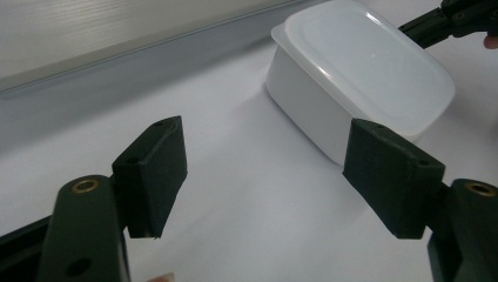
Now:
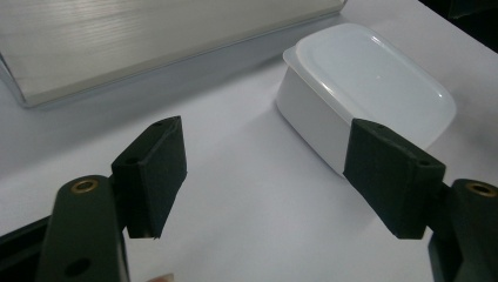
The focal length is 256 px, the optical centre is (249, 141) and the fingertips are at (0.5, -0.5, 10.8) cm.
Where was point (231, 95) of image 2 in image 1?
[218, 78]
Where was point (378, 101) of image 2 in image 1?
[375, 83]
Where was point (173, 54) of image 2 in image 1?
[153, 35]
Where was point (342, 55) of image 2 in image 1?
[335, 33]
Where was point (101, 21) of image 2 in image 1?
[71, 0]
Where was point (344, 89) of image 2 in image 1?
[339, 70]
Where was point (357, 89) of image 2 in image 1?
[353, 70]
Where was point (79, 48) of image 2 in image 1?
[46, 29]
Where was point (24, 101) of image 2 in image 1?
out of view
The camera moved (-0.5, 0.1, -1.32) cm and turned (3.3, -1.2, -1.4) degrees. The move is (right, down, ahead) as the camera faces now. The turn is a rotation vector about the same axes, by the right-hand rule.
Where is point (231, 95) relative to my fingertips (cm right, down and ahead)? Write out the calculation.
In image 1: (218, 78)
Lens distortion: small
Corrected for the turn = (218, 78) rotated by (-3.3, 1.2, 1.4) degrees = (225, 93)
Shift in x = 225 - 231 = -6 px, too small to triangulate
Estimated depth ≈ 24.2 cm
Right of the camera = (x - centre x) * depth / focal length = (231 - 249) * 24.2 / 256 = -1.7 cm
Down from the camera = (y - centre y) * depth / focal length = (95 - 141) * 24.2 / 256 = -4.3 cm
Offset = (right, down, depth) - fingertips = (-1.7, -4.3, 24.2) - (0.5, -0.5, 10.8) = (-2.2, -3.8, 13.4) cm
Between the fingers? no
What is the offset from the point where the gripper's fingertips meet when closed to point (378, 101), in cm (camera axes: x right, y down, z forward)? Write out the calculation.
In image 1: (375, 83)
Lens distortion: small
Corrected for the turn = (375, 83) rotated by (-3.3, 1.2, 1.4) degrees = (382, 101)
Shift in x = 382 - 378 = 4 px, too small to triangulate
Estimated depth ≈ 19.0 cm
Right of the camera = (x - centre x) * depth / focal length = (378 - 249) * 19.0 / 256 = 9.6 cm
Down from the camera = (y - centre y) * depth / focal length = (101 - 141) * 19.0 / 256 = -3.0 cm
Offset = (right, down, depth) - fingertips = (9.6, -3.0, 19.0) - (0.5, -0.5, 10.8) = (9.1, -2.5, 8.2) cm
Between the fingers? no
